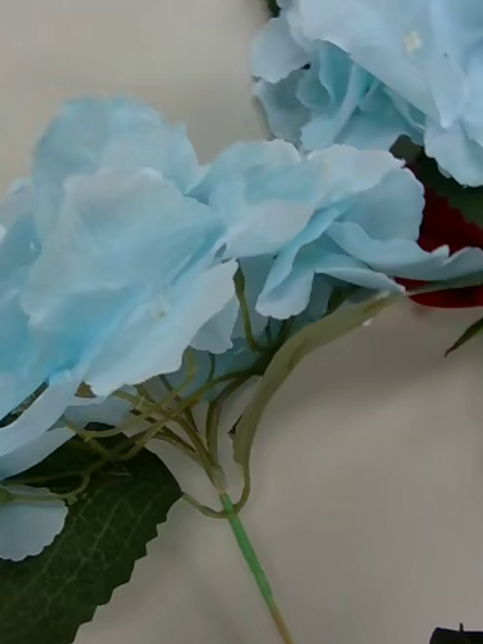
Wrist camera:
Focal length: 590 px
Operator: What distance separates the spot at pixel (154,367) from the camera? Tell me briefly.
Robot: The estimated depth of the spot at pixel (154,367) from the camera is 11.8 centimetres.
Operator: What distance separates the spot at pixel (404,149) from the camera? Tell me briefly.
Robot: The estimated depth of the spot at pixel (404,149) from the camera is 19.1 centimetres.
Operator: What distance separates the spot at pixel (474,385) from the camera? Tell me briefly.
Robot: The estimated depth of the spot at pixel (474,385) from the camera is 25.3 centimetres.
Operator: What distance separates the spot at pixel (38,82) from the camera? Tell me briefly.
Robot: The estimated depth of the spot at pixel (38,82) from the camera is 20.3 centimetres.
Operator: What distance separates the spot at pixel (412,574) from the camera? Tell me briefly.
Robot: The estimated depth of the spot at pixel (412,574) from the camera is 23.2 centimetres.
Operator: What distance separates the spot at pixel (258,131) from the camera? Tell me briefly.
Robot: The estimated depth of the spot at pixel (258,131) from the camera is 23.1 centimetres.
